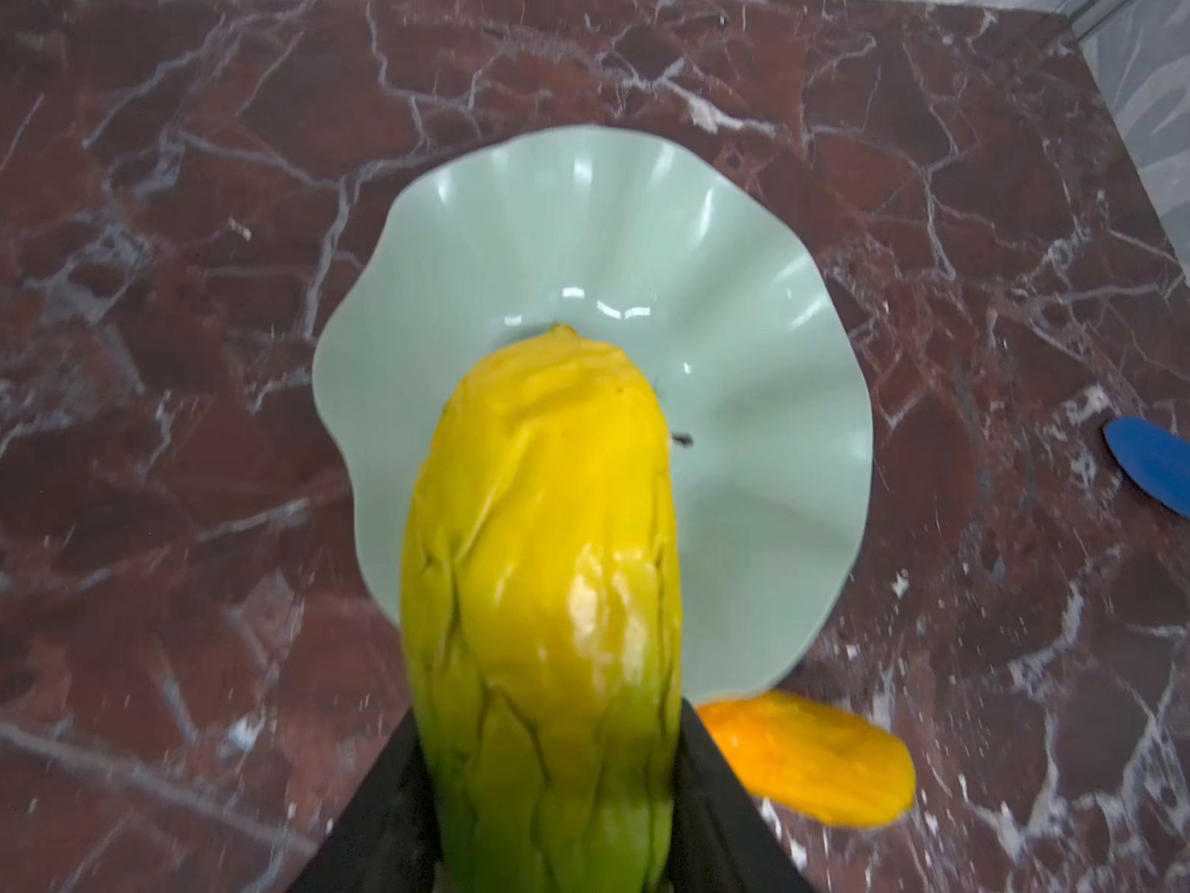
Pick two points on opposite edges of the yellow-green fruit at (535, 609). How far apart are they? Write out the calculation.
Physical size ≈ 4.0 cm
Edge pixels: (401, 609), (680, 609)
Size in pixels = 680 - 401 = 279 px
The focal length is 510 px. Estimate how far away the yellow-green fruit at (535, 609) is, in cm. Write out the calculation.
Distance = focal length × physical size / size in pixels = 510 × 4.0 / 279 = 7.3 cm
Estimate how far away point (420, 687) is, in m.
0.072
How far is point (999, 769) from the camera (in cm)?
27.9
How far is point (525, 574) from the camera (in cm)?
6.6
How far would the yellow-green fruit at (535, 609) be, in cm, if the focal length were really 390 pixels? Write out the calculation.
Distance = focal length × physical size / size in pixels = 390 × 4.0 / 279 = 5.6 cm
